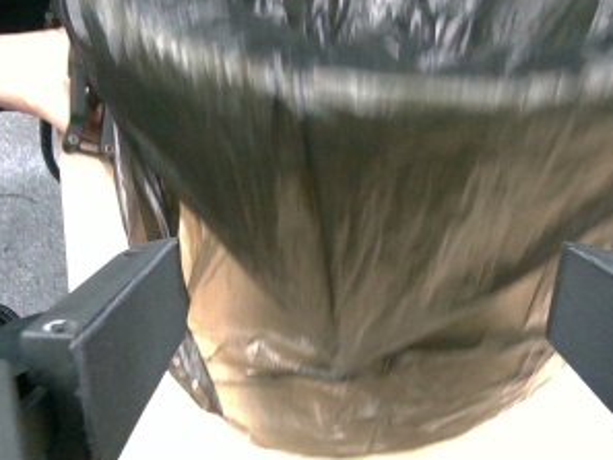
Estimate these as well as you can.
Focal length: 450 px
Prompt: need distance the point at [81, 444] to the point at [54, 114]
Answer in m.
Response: Approx. 0.321 m.

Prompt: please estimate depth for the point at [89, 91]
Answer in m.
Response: Approx. 0.307 m.

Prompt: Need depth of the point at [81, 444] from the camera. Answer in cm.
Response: Approx. 6.4 cm.

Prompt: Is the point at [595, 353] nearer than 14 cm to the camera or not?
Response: Yep.

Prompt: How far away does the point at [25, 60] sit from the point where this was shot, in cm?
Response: Approx. 32.0 cm.

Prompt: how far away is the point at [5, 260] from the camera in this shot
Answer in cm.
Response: Approx. 112.2 cm.

